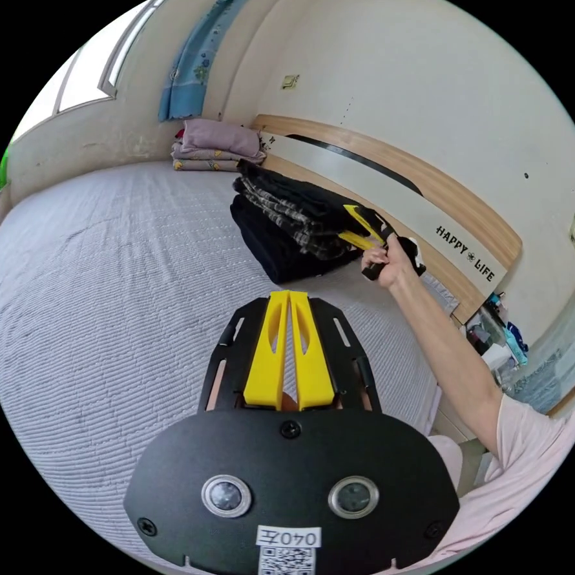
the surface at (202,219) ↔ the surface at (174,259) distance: 12.1 inches
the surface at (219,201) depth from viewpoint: 36.4 inches
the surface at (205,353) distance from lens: 14.6 inches
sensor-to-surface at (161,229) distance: 24.4 inches
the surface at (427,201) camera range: 31.2 inches
